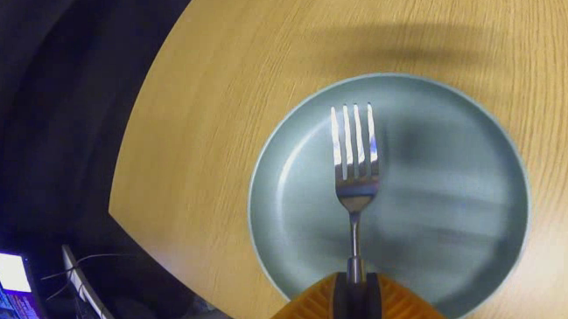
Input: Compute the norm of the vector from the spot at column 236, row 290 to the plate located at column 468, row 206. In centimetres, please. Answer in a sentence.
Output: A straight line from the spot at column 236, row 290 to the plate located at column 468, row 206 would be 23.5 cm long.
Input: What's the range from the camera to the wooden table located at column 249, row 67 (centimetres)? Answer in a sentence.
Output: From the lens, the wooden table located at column 249, row 67 is about 30.8 cm away.
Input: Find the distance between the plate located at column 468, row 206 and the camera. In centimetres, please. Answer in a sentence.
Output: In camera coordinates, the plate located at column 468, row 206 has a depth of 16.0 cm.
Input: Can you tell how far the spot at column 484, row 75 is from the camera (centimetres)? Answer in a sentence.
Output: The depth at the spot at column 484, row 75 is 17.3 cm.
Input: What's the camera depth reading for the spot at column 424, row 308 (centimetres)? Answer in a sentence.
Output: The spot at column 424, row 308 lies at roughly 9.0 cm from the camera.
